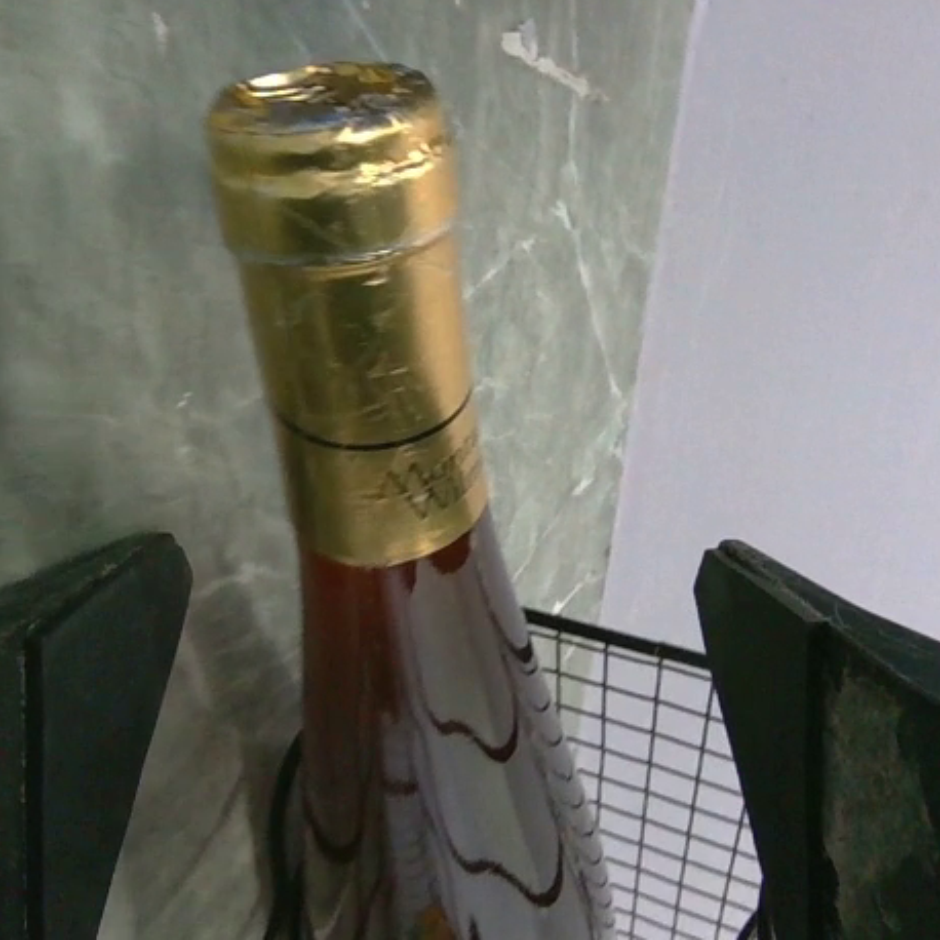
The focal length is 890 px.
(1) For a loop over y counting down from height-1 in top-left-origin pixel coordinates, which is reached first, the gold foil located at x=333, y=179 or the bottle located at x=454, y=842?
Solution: the bottle
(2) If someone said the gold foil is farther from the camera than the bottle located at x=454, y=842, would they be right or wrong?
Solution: wrong
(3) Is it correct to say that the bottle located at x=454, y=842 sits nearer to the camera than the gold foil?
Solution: no
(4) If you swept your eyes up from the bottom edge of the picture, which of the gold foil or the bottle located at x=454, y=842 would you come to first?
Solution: the bottle
